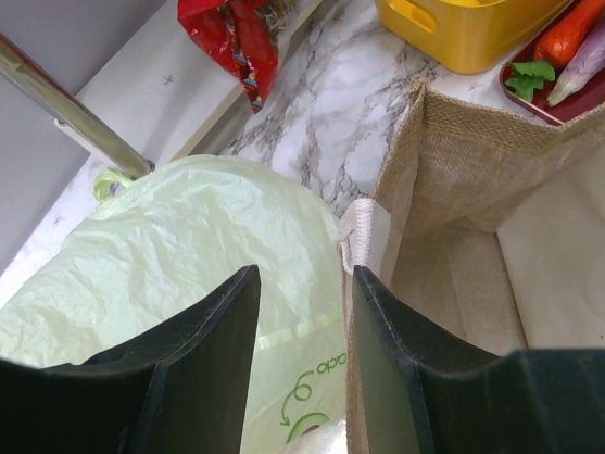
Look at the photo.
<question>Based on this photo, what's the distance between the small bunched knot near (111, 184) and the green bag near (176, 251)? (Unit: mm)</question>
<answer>227mm.</answer>
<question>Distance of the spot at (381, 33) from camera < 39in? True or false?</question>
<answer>True.</answer>
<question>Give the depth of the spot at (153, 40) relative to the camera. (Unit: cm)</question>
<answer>57.1cm.</answer>
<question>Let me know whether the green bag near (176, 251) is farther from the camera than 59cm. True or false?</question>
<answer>False.</answer>
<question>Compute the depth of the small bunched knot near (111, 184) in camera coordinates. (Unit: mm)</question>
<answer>501mm.</answer>
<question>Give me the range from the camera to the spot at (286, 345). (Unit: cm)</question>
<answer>32.4cm.</answer>
